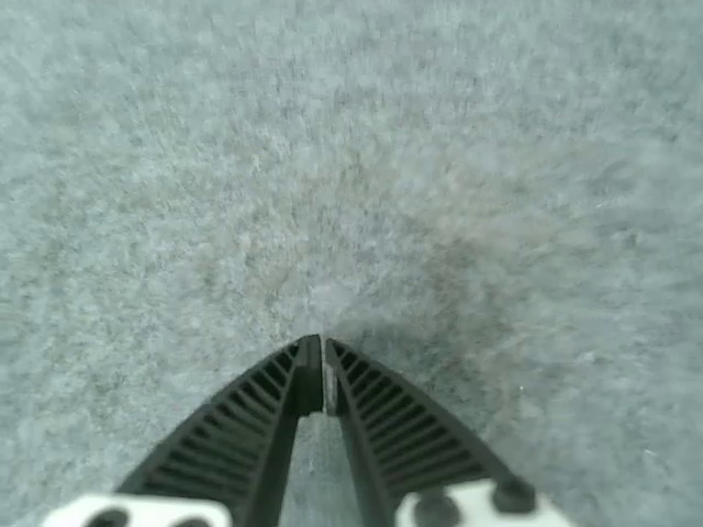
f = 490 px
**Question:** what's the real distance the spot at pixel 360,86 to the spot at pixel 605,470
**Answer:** 20.0 centimetres

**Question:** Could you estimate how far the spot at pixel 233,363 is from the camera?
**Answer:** 18.2 centimetres

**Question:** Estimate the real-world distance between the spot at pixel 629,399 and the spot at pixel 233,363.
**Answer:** 14.5 centimetres

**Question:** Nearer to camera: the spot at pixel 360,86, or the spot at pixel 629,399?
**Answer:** the spot at pixel 629,399

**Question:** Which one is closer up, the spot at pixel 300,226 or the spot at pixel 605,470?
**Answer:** the spot at pixel 605,470

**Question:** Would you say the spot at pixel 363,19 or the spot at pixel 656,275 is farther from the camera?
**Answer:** the spot at pixel 363,19

